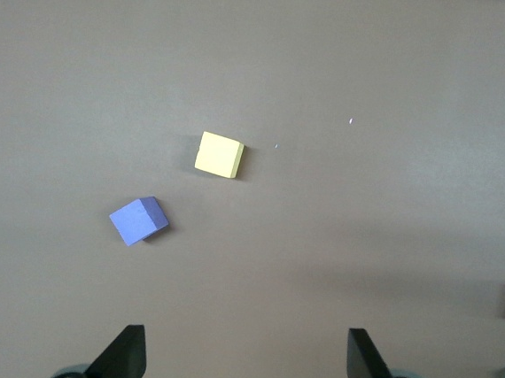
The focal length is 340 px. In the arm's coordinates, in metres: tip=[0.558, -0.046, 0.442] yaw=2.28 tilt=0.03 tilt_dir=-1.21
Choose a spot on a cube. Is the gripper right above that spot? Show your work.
Cube: pixel (140, 219)
Going straight down, the gripper lands at: (271, 231)
Offset right in the picture ≈ -0.211 m
Offset up in the picture ≈ 0.032 m
Picture right, in the arm's axes = (cos(yaw), sin(yaw)) = (cos(2.28), sin(2.28)) = (-0.651, 0.759)
Picture up, in the arm's axes = (-sin(yaw), cos(yaw)) = (-0.759, -0.651)
Move = offset right * picture right + offset up * picture up = -0.211 * (-0.651, 0.759) + 0.032 * (-0.759, -0.651) = (0.113, -0.181) m
Goal = tip + move = (0.558, -0.046) + (0.113, -0.181) = (0.671, -0.227) m
Distance to move = sqrt(0.113^2 + (-0.181)^2) = 0.213 m
Lined up (within 0.02 m)? 0.213 >= 0.02, so no
